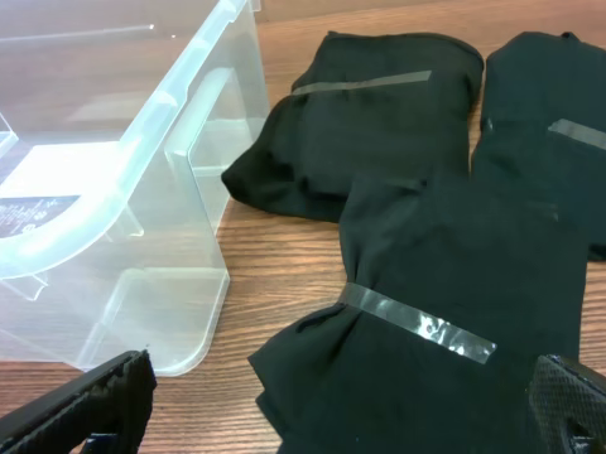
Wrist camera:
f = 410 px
**left or right to line up w/ the container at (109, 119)? Tell me briefly.**
The container? left.

**would 20 centimetres of forward travel leave the gripper short of the container**
Yes

